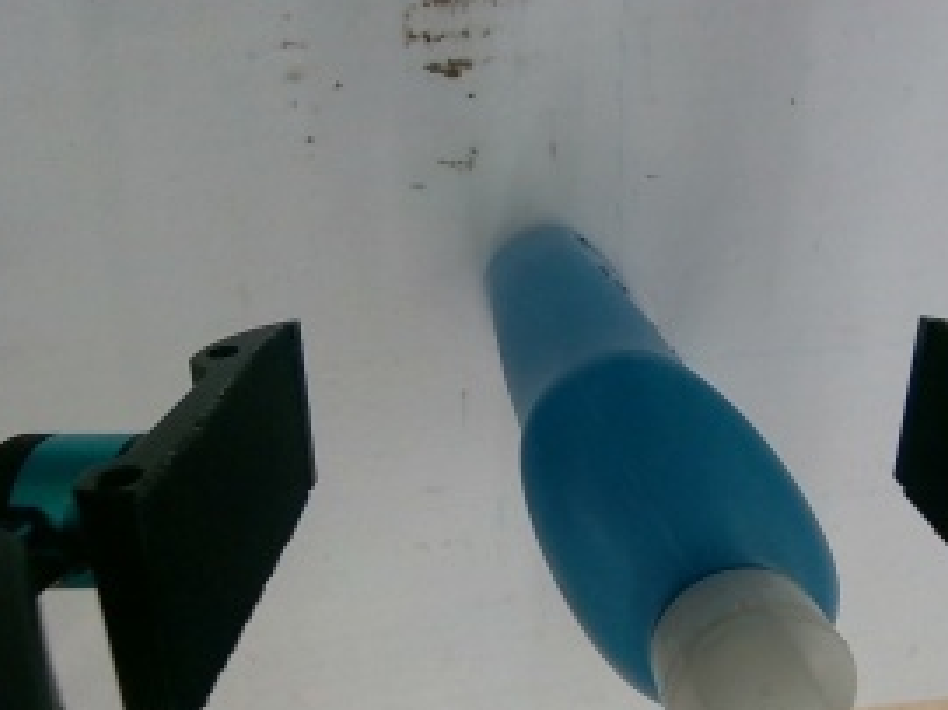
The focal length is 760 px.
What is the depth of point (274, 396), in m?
0.10
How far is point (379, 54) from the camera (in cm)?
26.6
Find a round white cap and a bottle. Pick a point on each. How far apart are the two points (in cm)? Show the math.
Round white cap: at (753, 662), depth ≈ 12.0 cm
Bottle: at (669, 515), depth ≈ 13.8 cm
Gap across the image ≈ 2.1 cm
Depth gap = 13.8 - 12.0 = 1.8 cm
Total distance = sqrt(gap across the image^2 + depth gap^2) = sqrt(2.1^2 + 1.8^2) = 2.8 cm
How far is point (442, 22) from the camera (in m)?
0.27
